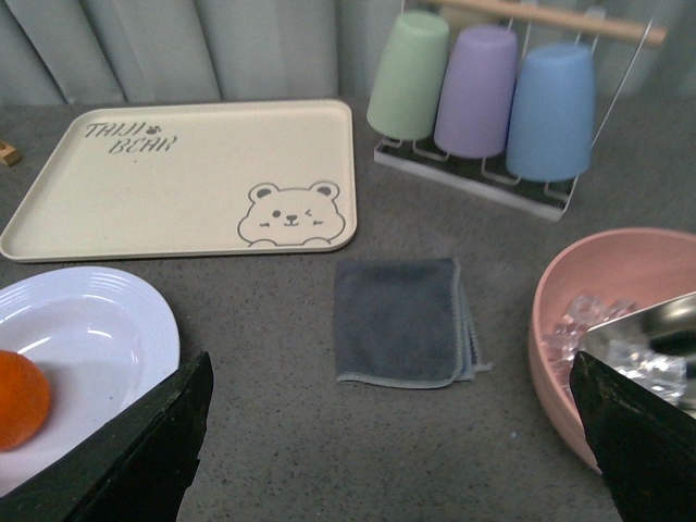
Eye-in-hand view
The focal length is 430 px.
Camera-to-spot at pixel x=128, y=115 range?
61.9 cm
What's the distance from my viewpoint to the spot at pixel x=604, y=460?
9.0 cm
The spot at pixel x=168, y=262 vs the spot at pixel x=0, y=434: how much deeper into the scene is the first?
14.1 cm
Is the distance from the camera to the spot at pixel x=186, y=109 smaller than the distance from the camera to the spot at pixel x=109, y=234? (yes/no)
No
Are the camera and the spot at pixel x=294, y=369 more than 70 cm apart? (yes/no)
No
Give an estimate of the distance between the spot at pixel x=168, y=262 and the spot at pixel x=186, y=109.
28.1 cm
